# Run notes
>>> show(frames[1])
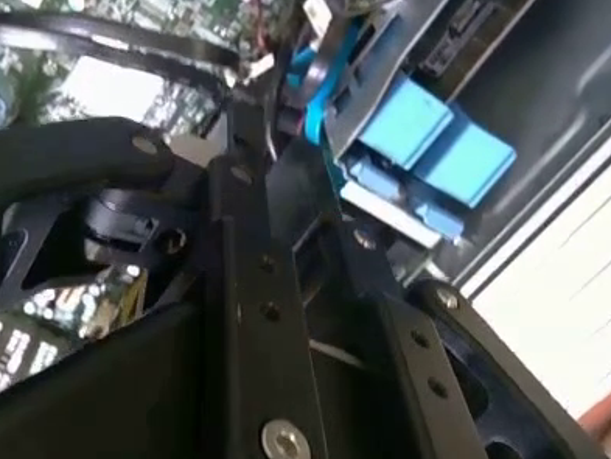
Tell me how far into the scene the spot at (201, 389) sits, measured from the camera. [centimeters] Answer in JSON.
{"result_cm": 7.6}
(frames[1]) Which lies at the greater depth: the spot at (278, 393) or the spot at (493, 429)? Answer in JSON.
{"result": "spot at (493, 429)"}
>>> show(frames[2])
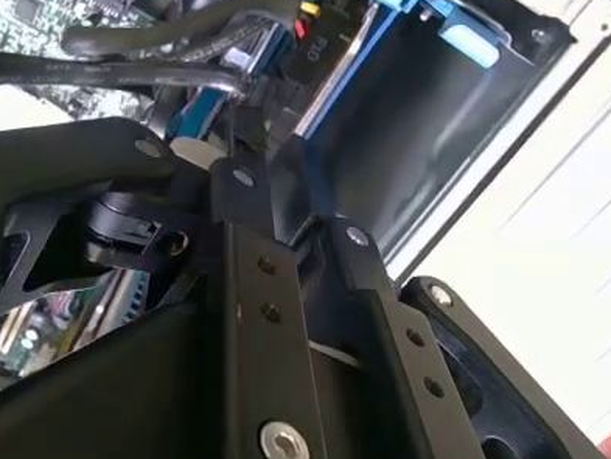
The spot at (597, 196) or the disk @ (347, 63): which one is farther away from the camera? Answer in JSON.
{"result": "spot at (597, 196)"}
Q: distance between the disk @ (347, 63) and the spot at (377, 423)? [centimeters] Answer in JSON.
{"result_cm": 12.4}
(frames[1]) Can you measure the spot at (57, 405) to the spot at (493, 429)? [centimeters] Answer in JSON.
{"result_cm": 7.0}
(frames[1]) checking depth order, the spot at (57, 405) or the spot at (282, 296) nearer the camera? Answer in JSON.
{"result": "spot at (57, 405)"}
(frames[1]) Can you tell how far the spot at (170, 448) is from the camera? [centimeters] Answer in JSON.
{"result_cm": 6.7}
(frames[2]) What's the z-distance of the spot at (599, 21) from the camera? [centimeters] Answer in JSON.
{"result_cm": 15.5}
